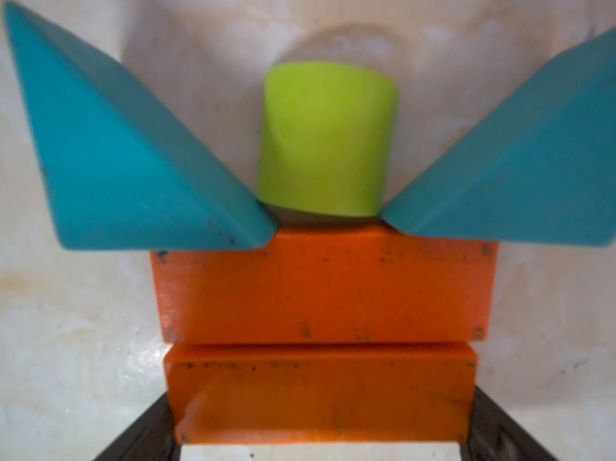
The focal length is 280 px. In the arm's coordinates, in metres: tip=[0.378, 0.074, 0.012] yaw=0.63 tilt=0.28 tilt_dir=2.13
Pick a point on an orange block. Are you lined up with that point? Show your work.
Orange block: pixel (324, 288)
Where the gripper would land: (310, 406)
Offset right in the image ≈ 0.003 m
Offset up in the image ≈ 0.045 m
Image right, in the arm's axes = (cos(yaw), sin(yaw)) = (cos(0.63), sin(0.63)) = (0.808, 0.589)
Image up, in the arm's axes = (-sin(yaw), cos(yaw)) = (-0.589, 0.808)
Move = offset right · image right + offset up · image up = 0.003 · (0.808, 0.589) + 0.045 · (-0.589, 0.808) = (-0.024, 0.038) m
Target = tip + move = (0.378, 0.074) + (-0.024, 0.038) = (0.354, 0.112) m
Distance to move = √((-0.024)² + 0.038²) = 0.045 m
Lined up (within 0.02 m)? 0.045 ≥ 0.02, so no
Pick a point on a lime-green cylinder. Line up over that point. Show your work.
Lime-green cylinder: pixel (326, 138)
Where the gripper would land: (310, 406)
Offset right in the image ≈ 0.003 m
Offset up in the image ≈ 0.078 m
Image right, in the arm's axes = (cos(yaw), sin(yaw)) = (cos(0.63), sin(0.63)) = (0.808, 0.589)
Image up, in the arm's axes = (-sin(yaw), cos(yaw)) = (-0.589, 0.808)
Move = offset right · image right + offset up · image up = 0.003 · (0.808, 0.589) + 0.078 · (-0.589, 0.808) = (-0.044, 0.065) m
Target = tip + move = (0.378, 0.074) + (-0.044, 0.065) = (0.334, 0.139) m
Distance to move = √((-0.044)² + 0.065²) = 0.078 m
Lined up already (within 0.02 m)? 0.078 ≥ 0.02, so no
